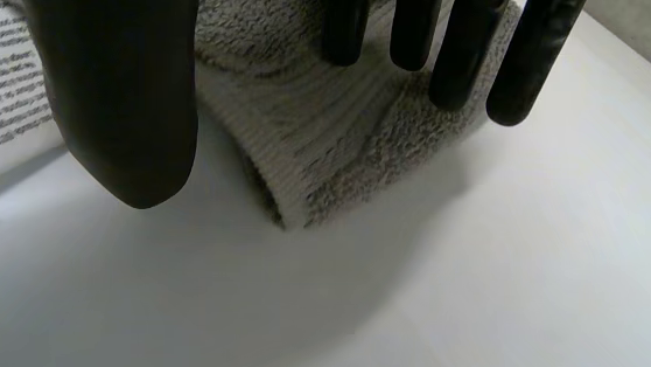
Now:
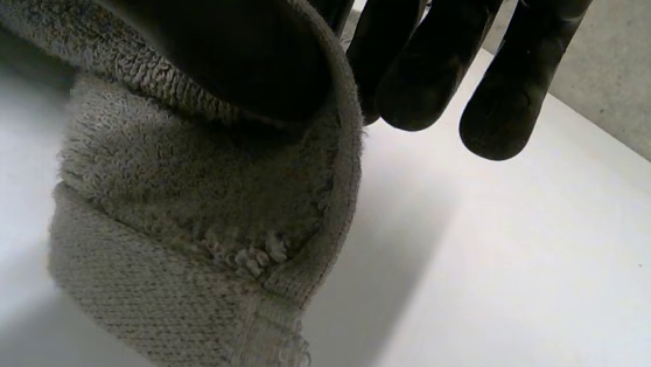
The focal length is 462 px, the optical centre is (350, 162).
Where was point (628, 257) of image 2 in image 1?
out of view
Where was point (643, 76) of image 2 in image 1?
out of view
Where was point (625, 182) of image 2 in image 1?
out of view
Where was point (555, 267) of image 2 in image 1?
out of view
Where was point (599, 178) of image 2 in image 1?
out of view
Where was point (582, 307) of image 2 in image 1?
out of view
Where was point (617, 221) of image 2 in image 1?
out of view
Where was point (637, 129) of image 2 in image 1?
out of view
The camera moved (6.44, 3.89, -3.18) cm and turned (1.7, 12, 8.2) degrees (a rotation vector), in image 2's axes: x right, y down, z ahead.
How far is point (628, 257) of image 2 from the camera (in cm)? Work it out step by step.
Match in image 1: out of view, so can't triangulate
Estimated depth ≈ 28.4 cm
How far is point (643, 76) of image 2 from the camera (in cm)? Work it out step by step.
Match in image 1: out of view, so can't triangulate
Estimated depth ≈ 54.7 cm
